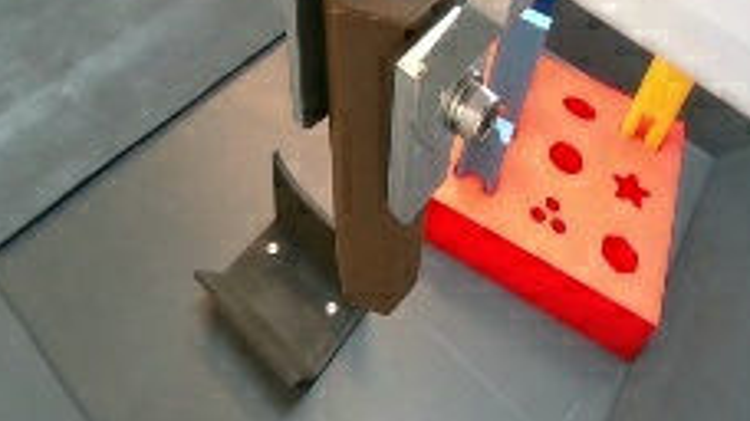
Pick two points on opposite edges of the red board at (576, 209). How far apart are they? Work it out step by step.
Real size ~ 18.4 cm
Endpoints: (523, 298), (622, 134)
Apparent size = sqrt((622 - 523)**2 + (298 - 134)**2) = 192 px
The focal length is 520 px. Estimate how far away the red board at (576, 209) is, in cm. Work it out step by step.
Distance = focal length * real size / apparent size = 520 * 18.4 / 192 = 49.8 cm
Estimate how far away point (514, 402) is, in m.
0.449
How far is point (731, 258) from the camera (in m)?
0.480
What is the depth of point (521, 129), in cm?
54.3
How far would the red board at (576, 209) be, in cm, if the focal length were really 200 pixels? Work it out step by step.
Distance = focal length * real size / apparent size = 200 * 18.4 / 192 = 19.2 cm
